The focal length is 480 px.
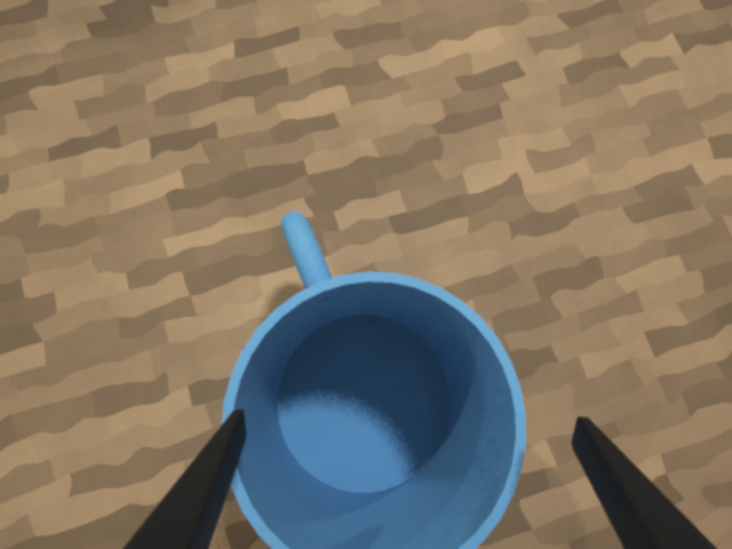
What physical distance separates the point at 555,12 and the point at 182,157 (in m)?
0.224

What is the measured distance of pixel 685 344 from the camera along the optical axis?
24.2cm

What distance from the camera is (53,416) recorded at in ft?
0.734

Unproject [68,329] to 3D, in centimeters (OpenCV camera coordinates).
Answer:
(-14.3, 2.7, 23.1)

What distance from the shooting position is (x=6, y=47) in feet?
0.848

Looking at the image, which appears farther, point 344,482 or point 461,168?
point 461,168

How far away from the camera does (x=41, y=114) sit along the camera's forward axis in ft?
0.826

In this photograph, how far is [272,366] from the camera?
0.189 m

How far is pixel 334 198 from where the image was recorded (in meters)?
0.250

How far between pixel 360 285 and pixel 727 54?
27.5cm

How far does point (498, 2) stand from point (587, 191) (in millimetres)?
121

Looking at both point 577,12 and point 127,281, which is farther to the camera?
point 577,12

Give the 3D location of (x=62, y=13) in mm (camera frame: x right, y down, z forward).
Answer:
(-166, -143, 264)

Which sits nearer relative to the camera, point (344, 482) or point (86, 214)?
point (344, 482)

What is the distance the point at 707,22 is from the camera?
11.00 inches

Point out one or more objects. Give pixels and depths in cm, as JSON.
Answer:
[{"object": "mug", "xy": [374, 414], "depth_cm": 22.6}]

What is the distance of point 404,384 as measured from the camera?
229 millimetres

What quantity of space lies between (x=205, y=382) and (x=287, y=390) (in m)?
0.040
